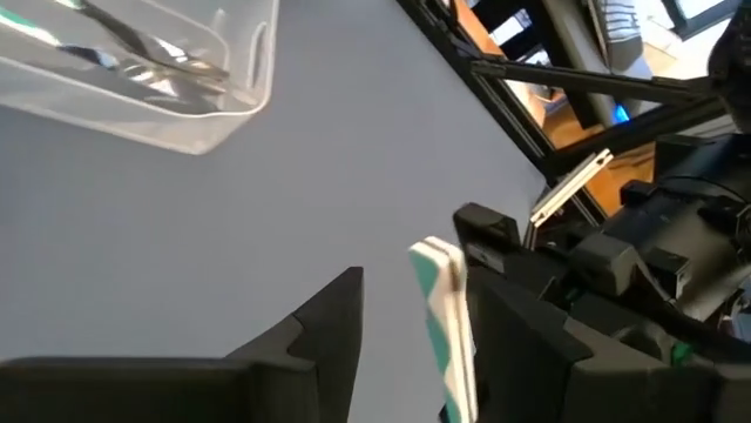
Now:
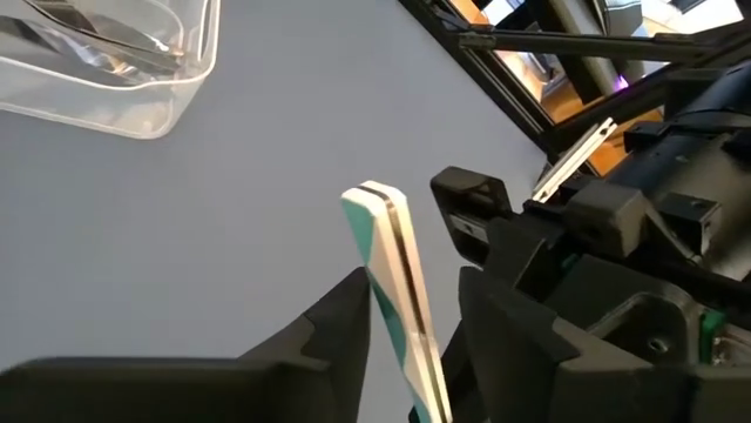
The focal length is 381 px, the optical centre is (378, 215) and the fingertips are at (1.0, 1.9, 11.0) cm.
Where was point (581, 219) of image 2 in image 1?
[584, 262]
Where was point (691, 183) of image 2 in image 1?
[671, 240]
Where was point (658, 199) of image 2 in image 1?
[645, 251]
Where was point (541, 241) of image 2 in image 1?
[551, 278]
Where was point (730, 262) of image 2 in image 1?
[697, 305]
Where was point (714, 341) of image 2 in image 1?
[682, 365]
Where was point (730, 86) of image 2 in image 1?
[706, 157]
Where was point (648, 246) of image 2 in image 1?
[636, 287]
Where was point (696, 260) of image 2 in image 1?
[672, 302]
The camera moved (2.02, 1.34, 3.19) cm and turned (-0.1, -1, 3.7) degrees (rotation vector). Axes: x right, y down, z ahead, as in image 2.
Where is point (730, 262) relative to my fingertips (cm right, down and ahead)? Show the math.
Match in image 1: (697, 305)
Lens distortion: small, but there's too little parallax to triangulate reliably
Estimated depth ≈ 11.8 cm
Right of the camera = (x - centre x) × depth / focal length = (730 - 378) × 11.8 / 381 = 10.9 cm
Down from the camera = (y - centre y) × depth / focal length = (262 - 215) × 11.8 / 381 = 1.5 cm
From the fingertips = (right, down, depth) - fingertips = (10.9, 1.5, 11.8) - (1.0, 1.9, 11.0) = (9.9, -0.4, 0.8) cm
Is that point where the fingertips would close? no
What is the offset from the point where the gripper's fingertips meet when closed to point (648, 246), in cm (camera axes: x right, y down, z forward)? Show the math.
Match in image 1: (636, 287)
Lens distortion: small, but there's too little parallax to triangulate reliably
Estimated depth ≈ 11.7 cm
Right of the camera = (x - centre x) × depth / focal length = (648 - 378) × 11.7 / 381 = 8.3 cm
Down from the camera = (y - centre y) × depth / focal length = (246 - 215) × 11.7 / 381 = 1.0 cm
From the fingertips = (right, down, depth) - fingertips = (8.3, 1.0, 11.7) - (1.0, 1.9, 11.0) = (7.3, -0.9, 0.7) cm
Is that point where the fingertips would close? no
